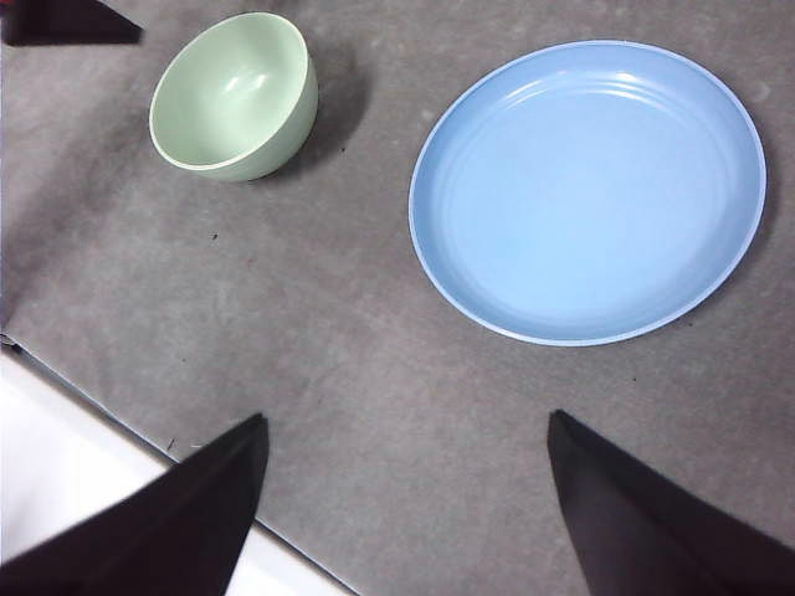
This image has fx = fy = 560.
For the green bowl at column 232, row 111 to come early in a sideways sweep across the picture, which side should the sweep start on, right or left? left
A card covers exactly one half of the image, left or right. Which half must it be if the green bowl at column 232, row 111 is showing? right
